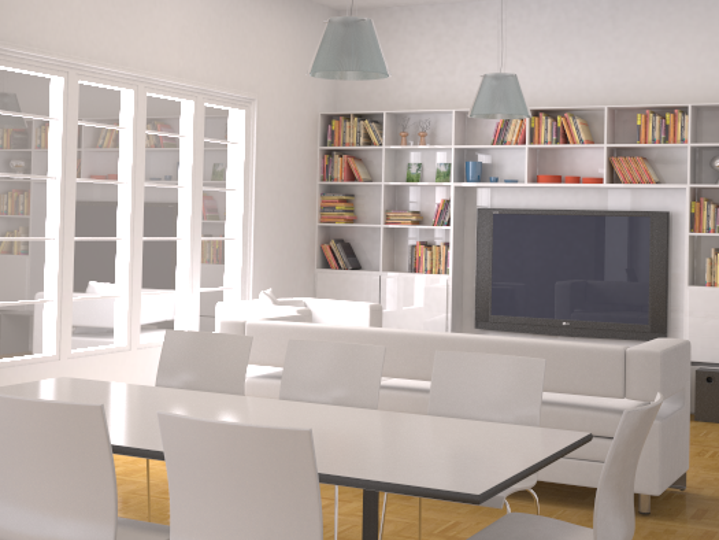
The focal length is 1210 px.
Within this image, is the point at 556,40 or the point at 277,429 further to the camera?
the point at 556,40

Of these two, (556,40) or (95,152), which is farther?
(556,40)

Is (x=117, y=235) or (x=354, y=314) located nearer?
(x=117, y=235)

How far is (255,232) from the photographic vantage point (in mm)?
10324

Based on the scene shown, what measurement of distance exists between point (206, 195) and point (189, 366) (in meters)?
4.18

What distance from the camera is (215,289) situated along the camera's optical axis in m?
9.86

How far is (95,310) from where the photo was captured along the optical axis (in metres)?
8.43

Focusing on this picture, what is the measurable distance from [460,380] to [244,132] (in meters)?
5.42

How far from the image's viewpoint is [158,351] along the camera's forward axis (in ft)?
29.8

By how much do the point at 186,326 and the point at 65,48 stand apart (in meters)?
2.53

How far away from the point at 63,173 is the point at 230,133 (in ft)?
7.42

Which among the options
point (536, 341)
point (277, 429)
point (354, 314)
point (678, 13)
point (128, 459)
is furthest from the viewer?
point (678, 13)

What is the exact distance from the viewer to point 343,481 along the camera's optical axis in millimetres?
3561

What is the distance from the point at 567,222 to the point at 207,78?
11.0 ft

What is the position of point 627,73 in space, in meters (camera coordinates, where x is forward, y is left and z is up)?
(10.48, -2.29, 1.69)

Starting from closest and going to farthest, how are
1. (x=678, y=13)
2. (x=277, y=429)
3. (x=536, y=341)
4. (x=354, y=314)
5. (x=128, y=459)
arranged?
(x=277, y=429) < (x=536, y=341) < (x=128, y=459) < (x=354, y=314) < (x=678, y=13)

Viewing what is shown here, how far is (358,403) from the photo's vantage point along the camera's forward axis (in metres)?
5.26

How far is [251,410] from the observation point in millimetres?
4709

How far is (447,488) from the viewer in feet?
11.3

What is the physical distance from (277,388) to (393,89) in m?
4.89

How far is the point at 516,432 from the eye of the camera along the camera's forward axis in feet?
14.5

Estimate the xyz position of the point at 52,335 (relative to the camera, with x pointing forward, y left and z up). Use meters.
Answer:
(7.99, 2.04, -0.43)

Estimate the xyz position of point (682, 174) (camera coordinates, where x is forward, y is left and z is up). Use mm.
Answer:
(10230, -2668, 796)
